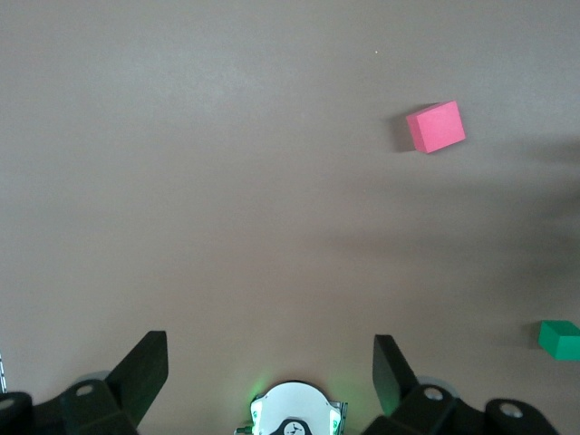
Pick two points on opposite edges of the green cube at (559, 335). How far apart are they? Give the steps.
Actual size ~ 6.8 cm
Edge pixels: (559, 321), (559, 359)
Size in pixels = 359 - 321 = 38 px
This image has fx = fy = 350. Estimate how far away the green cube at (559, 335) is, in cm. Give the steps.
Distance = focal length * actual size / size in pixels = 350 * 6.8 / 38 = 62.6 cm
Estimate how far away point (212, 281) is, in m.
0.676
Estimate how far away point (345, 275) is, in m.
0.655
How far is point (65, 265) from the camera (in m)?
0.688
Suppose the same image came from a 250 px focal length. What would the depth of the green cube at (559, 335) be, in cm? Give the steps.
Distance = focal length * actual size / size in pixels = 250 * 6.8 / 38 = 44.7 cm
